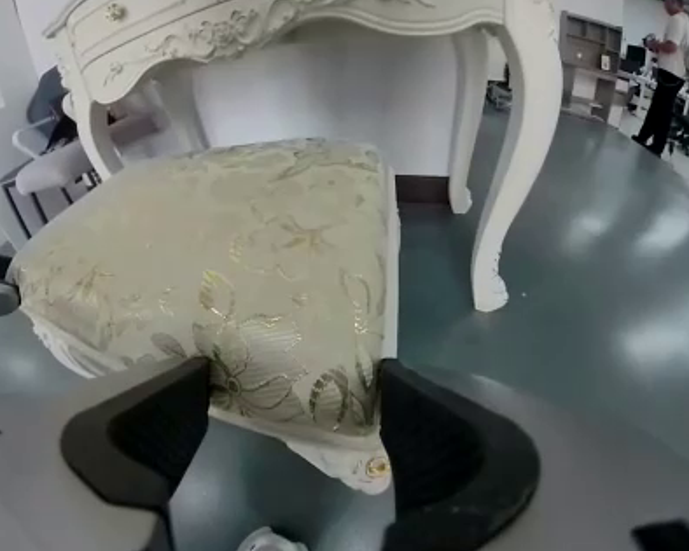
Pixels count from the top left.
[INFO] range to the spot at (368, 427): 9.0 centimetres
[INFO] distance between the spot at (242, 453) and the spot at (392, 88): 92.4 centimetres
[INFO] the spot at (49, 153) depth (from camera): 42.0 centimetres
[INFO] farther object (the spot at (151, 48) | the spot at (422, 336)): the spot at (422, 336)
